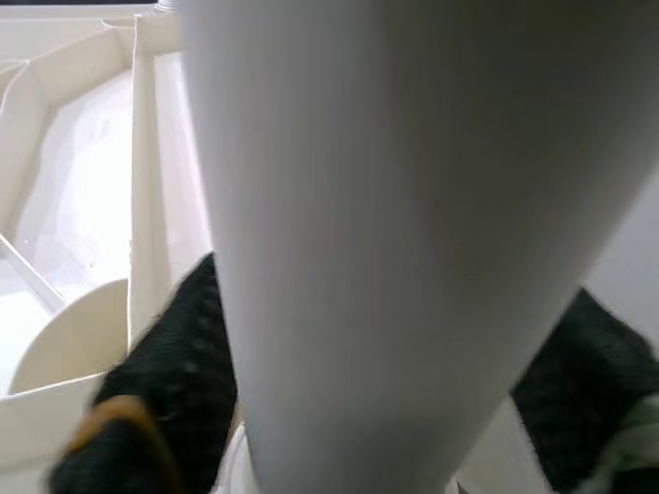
**How far into the scene is pixel (503,288), counting from the camera? Answer in centimeters.**
I'd say 6.2 centimeters.

**What's the z-distance of pixel (350,241) from the camera? Answer in centimeters.**
Looks like 6.1 centimeters.

**How far is pixel (576,407) from me, looking through this camera? Answer in centimeters.**
6.4 centimeters or so.

**What's the distance to pixel (439,283) from the camera position? Answer in centimeters.**
6.2 centimeters, roughly.

**From this vantage point, how far off is pixel (522,38)? Answer in centimeters.**
Looks like 4.6 centimeters.

**Let me know the depth of pixel (440,259). Answer in centimeters.**
6.2 centimeters from the camera.

